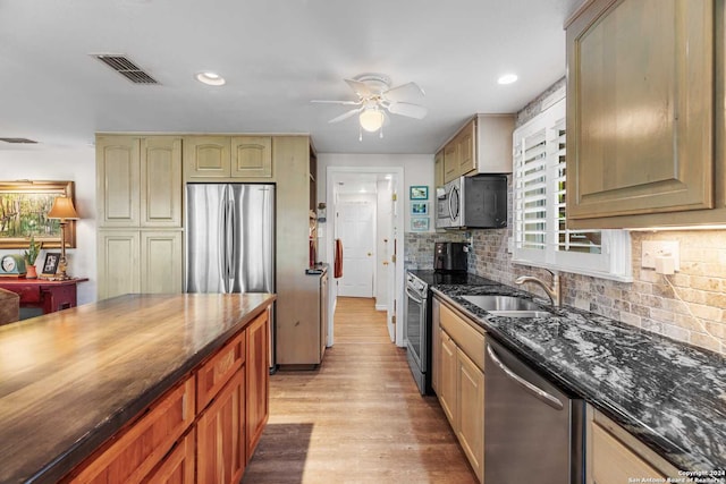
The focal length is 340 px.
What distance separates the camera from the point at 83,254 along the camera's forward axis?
13.3 ft

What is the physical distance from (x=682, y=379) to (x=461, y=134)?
2.56 metres

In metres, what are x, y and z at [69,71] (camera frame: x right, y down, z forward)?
(-1.83, -1.06, 2.10)

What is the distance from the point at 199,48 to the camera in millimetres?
1823

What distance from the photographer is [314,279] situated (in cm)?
342

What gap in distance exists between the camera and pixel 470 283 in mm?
2881

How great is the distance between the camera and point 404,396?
2854mm

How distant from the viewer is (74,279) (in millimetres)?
3836

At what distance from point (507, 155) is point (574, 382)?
2.16m

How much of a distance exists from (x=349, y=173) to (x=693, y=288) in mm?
3358

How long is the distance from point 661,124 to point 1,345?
2.32 meters

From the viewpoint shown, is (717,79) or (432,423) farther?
(432,423)

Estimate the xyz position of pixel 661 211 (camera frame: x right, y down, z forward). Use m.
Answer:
(0.91, -0.09, 1.02)

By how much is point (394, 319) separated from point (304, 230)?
173 centimetres

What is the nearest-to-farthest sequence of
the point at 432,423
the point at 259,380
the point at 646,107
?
the point at 646,107, the point at 259,380, the point at 432,423

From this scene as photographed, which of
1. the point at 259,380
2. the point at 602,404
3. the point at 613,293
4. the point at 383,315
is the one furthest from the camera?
the point at 383,315

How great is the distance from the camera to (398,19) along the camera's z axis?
5.16 ft

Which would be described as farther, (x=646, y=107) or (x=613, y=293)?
(x=613, y=293)

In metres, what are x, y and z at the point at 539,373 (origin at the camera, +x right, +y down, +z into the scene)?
(0.61, 0.46, 1.16)

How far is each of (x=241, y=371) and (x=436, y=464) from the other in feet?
4.24

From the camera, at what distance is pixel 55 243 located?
4004 millimetres

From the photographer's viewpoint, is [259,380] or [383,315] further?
[383,315]

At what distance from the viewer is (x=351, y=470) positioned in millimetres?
1960
